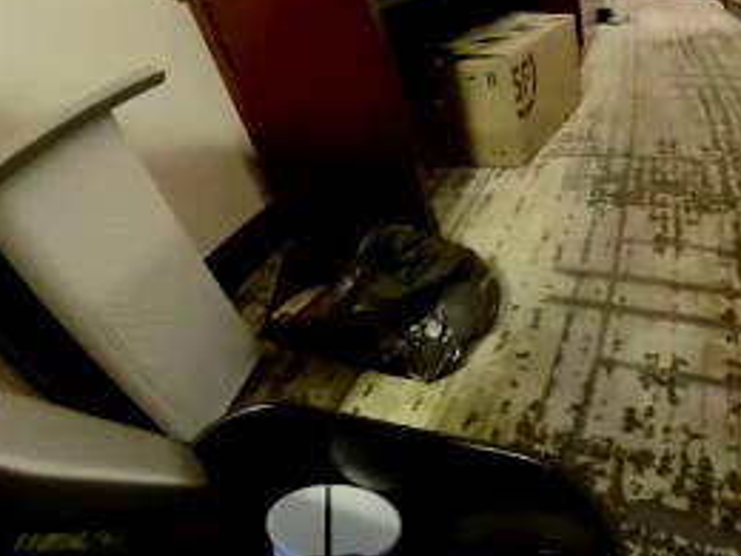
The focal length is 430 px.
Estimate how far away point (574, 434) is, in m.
0.53
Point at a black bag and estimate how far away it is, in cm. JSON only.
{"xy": [408, 306], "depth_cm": 65.1}
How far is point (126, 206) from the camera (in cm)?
55.1
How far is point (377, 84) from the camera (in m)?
0.73
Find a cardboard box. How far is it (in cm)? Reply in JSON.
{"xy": [505, 92], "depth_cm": 95.9}
